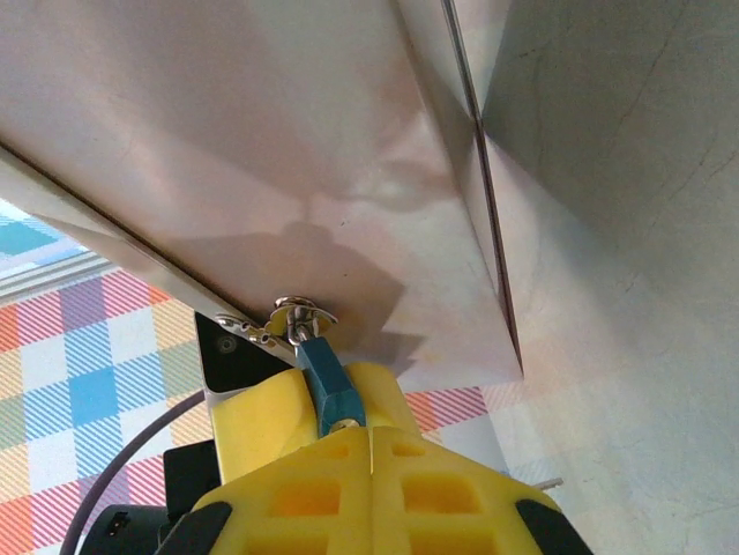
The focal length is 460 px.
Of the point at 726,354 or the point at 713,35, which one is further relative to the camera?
the point at 726,354

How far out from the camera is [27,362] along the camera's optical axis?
2.752 ft

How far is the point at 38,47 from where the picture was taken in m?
0.064

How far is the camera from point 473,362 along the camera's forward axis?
17.5 centimetres

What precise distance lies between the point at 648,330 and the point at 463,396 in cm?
58.7

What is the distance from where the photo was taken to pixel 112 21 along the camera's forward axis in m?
0.061

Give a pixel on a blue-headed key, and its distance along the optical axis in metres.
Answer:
(331, 387), 0.105 metres

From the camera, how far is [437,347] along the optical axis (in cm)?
16.2

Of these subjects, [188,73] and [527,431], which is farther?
[527,431]

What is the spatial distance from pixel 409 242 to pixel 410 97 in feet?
0.131

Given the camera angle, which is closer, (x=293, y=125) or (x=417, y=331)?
(x=293, y=125)

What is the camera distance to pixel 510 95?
23.8cm

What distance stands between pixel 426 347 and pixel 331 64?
0.370ft

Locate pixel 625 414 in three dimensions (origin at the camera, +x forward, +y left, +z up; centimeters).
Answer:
(22.1, -12.9, -6.7)

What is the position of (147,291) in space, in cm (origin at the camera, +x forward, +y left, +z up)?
(85.0, 40.8, -2.4)

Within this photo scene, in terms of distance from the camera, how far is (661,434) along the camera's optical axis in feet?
0.634

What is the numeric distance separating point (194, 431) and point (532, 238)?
0.693 meters

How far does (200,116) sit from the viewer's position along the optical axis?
74mm
